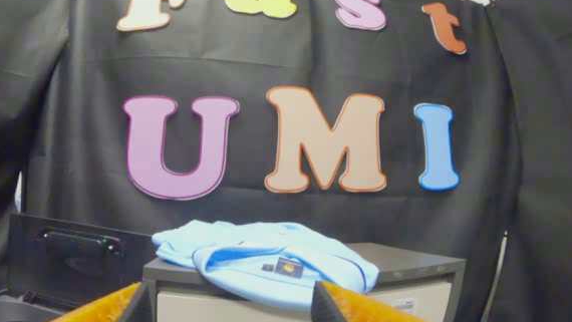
[request] What's the as-the-crow-flies distance from the spot at column 371, row 66 to the light blue shirt at column 266, row 260 (m)?
[reply] 0.840 m
